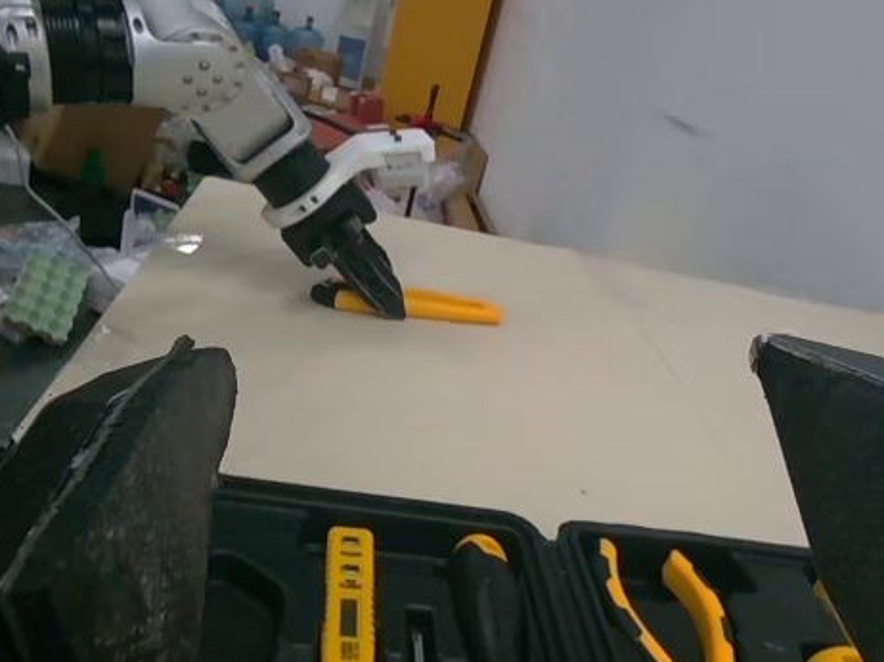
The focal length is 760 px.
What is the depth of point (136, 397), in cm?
7.4
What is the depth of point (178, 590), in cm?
7.4
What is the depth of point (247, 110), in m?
0.448
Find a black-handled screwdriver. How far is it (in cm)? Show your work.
Pixel: (485, 590)
Edges: (470, 653), (523, 642)
Apparent span = sqrt((523 - 470)**2 + (653 - 642)**2) = 54 px
Actual span ~ 1.9 cm
Distance from the camera = focal length * actual span / apparent span = 760 * 1.9 / 54 = 26.7 cm
